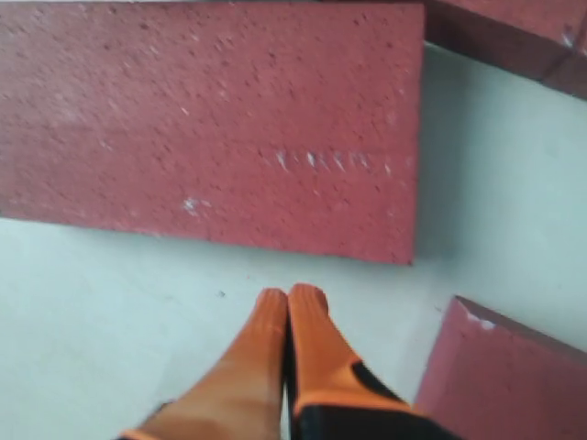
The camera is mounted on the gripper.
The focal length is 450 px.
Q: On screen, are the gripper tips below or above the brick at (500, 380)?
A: above
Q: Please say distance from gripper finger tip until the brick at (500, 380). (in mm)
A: 128 mm
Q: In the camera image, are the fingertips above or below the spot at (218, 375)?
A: above
